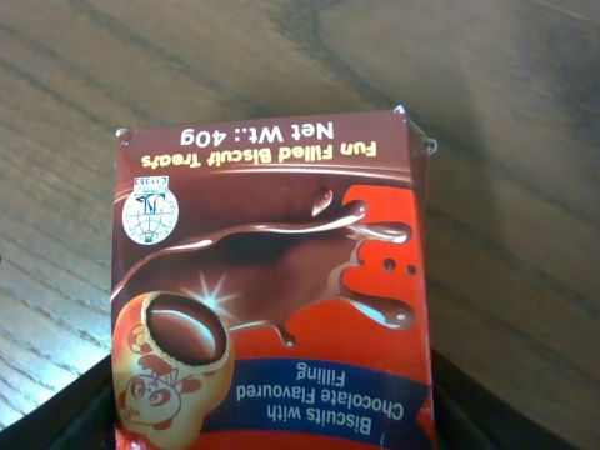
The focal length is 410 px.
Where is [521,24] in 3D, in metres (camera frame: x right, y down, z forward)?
(0.064, -0.058, 0.123)

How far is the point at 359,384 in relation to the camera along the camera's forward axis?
0.069 metres

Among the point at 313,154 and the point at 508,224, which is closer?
the point at 313,154

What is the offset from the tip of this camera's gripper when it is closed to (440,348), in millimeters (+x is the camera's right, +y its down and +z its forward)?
(46, -1, 18)

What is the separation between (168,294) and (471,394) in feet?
0.183

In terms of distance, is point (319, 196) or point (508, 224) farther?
point (508, 224)

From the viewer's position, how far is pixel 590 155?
116 millimetres

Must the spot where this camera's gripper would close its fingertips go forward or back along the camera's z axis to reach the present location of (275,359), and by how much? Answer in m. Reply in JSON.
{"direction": "back", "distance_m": 0.025}

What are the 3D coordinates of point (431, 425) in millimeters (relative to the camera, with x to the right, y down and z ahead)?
(22, 33, 68)

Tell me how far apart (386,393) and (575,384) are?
70mm

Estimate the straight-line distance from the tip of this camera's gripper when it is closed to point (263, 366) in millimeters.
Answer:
27

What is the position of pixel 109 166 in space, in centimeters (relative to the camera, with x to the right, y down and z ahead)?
(-6.2, -1.9, 12.8)

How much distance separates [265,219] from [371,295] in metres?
0.023

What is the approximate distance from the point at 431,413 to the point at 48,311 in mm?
116

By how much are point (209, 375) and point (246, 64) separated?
9.7 cm

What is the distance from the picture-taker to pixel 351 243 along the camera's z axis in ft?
0.238

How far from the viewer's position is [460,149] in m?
0.119

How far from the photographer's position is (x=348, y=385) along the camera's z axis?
0.226ft

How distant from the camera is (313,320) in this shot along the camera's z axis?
0.232 ft

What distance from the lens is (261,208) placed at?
0.074 m

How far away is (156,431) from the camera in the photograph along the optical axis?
6.9cm

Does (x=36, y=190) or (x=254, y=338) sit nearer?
(x=254, y=338)

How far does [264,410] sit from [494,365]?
71mm

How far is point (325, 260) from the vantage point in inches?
2.84

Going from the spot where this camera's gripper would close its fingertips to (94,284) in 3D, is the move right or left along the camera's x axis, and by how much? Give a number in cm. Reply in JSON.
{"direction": "left", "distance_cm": 5.7}
